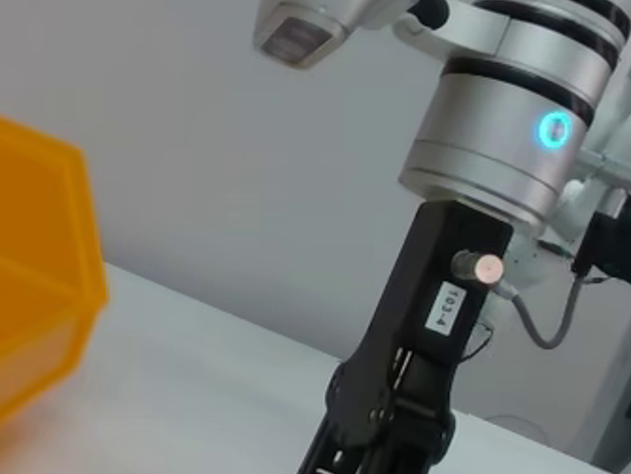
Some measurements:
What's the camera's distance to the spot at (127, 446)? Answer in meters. About 0.522 m.
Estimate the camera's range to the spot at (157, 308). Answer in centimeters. Roughly 74.4 cm from the viewpoint.
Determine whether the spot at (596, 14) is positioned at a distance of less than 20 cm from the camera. nope
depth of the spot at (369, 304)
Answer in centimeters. Estimated at 83.0 cm.
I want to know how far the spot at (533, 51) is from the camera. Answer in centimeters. It's roughly 43.2 cm from the lens.
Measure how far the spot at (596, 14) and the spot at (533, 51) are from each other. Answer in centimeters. 2.6 cm or so.
